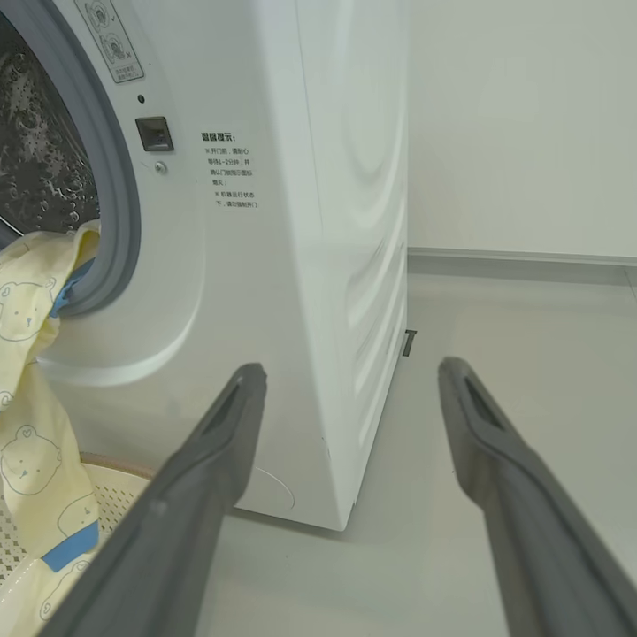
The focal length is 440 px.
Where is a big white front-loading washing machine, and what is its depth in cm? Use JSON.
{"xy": [191, 120], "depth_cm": 25.3}
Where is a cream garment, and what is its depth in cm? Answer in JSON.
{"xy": [11, 403], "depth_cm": 42.6}
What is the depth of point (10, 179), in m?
0.516
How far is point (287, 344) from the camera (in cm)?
34.0
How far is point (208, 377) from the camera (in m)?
0.391
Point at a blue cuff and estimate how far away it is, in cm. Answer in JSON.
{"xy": [81, 541], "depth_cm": 48.4}
